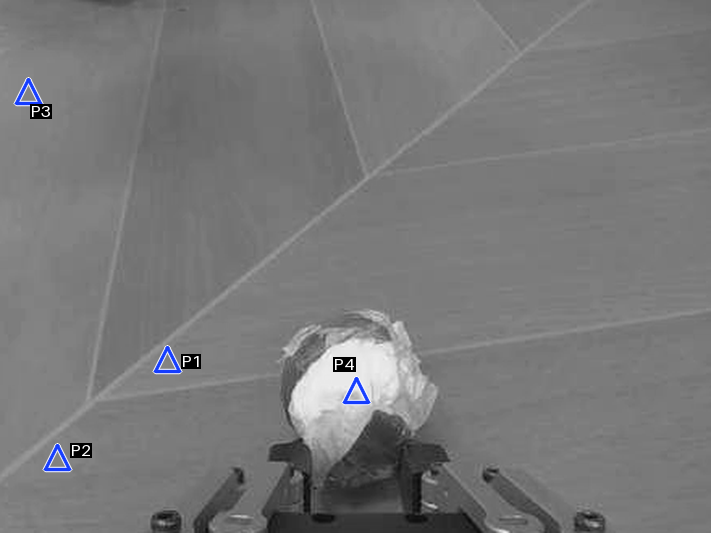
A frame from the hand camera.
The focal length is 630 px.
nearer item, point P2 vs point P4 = Point P4
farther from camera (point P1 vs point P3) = Point P3
